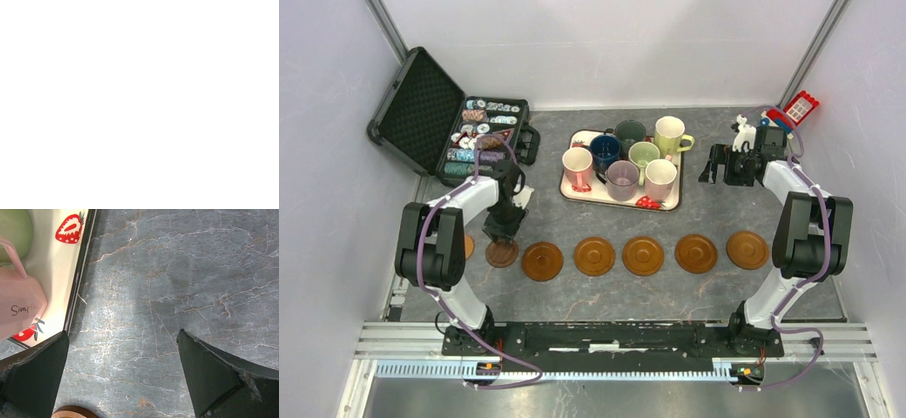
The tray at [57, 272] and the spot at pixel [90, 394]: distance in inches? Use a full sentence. Measured point to point, the tray at [57, 272] and the spot at pixel [90, 394] are 6.3 inches apart.
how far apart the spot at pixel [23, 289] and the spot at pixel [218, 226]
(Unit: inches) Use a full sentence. The Euclidean distance from the spot at pixel [23, 289] to the spot at pixel [218, 226] measures 7.7 inches.
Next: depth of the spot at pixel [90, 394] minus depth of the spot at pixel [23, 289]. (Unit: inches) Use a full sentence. Compared with the spot at pixel [23, 289], the spot at pixel [90, 394] is farther from the lens by 2.3 inches.
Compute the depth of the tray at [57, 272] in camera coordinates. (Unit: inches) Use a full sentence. The tray at [57, 272] appears at a camera distance of 8.8 inches.
